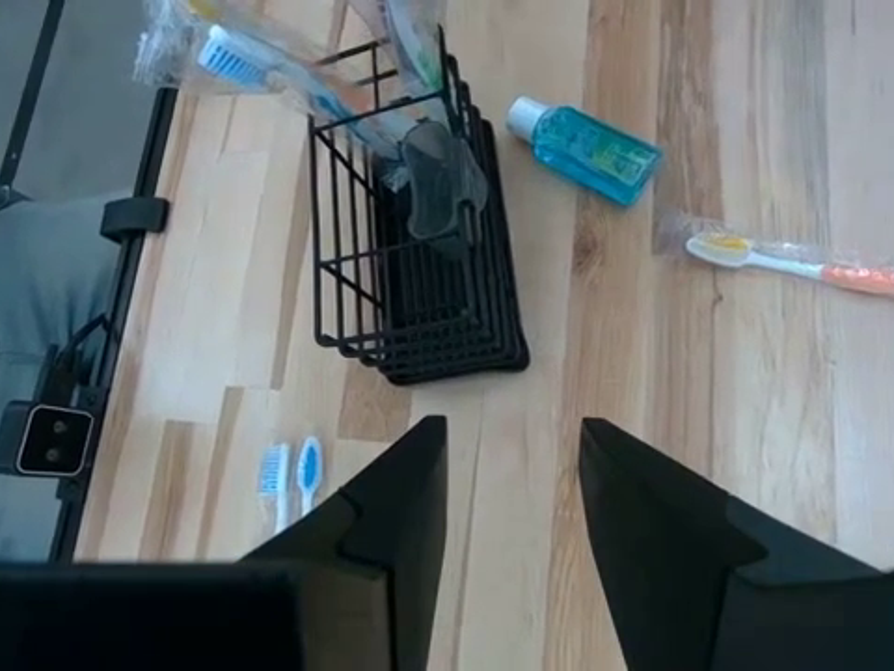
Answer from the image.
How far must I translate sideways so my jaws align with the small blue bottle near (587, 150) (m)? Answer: 0.061 metres right.
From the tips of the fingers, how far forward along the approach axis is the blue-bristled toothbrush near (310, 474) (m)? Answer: 0.206 metres.
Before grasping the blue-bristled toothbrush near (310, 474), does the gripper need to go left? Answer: Yes.
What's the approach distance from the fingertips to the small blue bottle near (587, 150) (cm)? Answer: 25.7 centimetres.
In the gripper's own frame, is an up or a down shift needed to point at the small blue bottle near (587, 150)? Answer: Up.
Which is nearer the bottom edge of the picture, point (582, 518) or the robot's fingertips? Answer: Point (582, 518).
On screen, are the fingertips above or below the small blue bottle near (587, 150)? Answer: Below.
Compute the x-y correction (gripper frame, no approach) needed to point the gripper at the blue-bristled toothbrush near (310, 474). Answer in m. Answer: 0.097 metres left; 0.143 metres down.
